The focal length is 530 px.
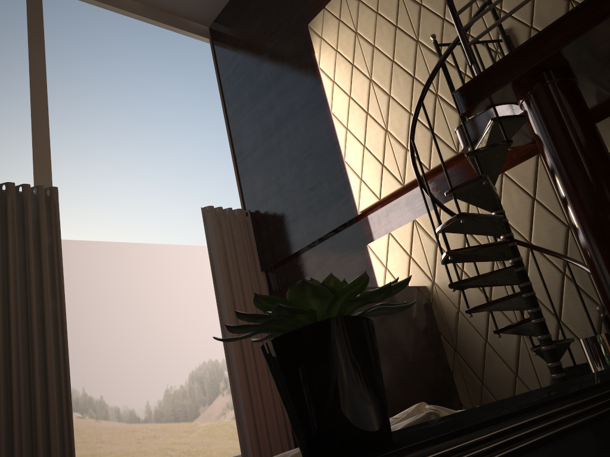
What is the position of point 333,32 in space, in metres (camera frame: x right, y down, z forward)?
(0.31, -2.10, 5.66)

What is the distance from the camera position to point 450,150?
447cm

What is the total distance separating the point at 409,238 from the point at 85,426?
365 cm

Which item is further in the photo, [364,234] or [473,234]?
[364,234]

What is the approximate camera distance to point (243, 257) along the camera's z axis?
6.40 meters

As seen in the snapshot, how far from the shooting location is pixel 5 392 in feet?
14.2

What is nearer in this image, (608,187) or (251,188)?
(608,187)

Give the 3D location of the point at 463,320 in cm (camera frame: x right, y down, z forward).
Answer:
(128, 74, 427)

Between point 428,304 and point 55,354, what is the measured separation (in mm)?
3287

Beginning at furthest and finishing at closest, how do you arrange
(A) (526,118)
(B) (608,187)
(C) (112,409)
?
(C) (112,409) → (A) (526,118) → (B) (608,187)

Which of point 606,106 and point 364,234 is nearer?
point 606,106

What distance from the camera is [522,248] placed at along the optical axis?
3938 millimetres

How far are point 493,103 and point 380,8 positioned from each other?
98.2 inches

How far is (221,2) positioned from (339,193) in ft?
12.2

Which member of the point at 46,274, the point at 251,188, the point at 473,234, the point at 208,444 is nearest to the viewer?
the point at 473,234

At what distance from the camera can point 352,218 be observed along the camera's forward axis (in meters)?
5.33

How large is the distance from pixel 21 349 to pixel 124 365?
135 centimetres

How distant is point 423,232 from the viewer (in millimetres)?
4622

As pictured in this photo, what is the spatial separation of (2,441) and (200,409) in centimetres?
228

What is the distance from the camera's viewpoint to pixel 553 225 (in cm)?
378

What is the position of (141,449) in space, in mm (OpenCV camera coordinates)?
(-1689, 2286, 5456)

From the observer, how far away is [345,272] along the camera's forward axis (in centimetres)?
536

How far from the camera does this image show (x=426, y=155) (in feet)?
15.3
